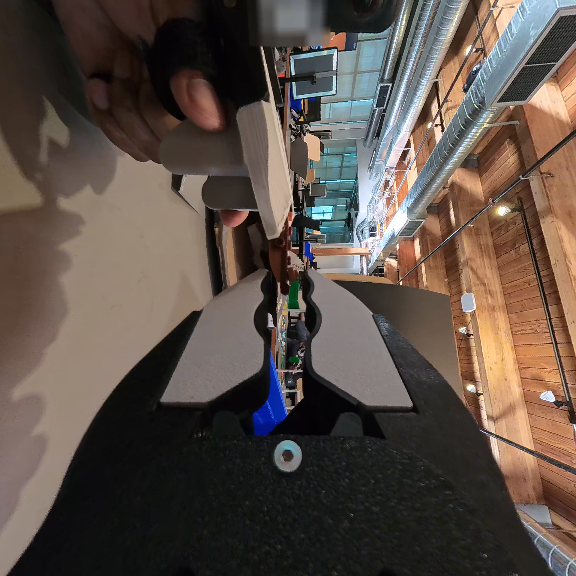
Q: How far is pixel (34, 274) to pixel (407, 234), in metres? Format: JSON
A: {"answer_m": 5.253}
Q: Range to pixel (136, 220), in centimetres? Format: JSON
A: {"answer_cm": 20.7}
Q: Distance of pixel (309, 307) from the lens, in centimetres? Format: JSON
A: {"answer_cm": 10.1}
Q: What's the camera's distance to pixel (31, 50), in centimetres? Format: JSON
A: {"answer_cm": 13.0}
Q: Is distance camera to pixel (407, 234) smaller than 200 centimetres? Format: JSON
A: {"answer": false}
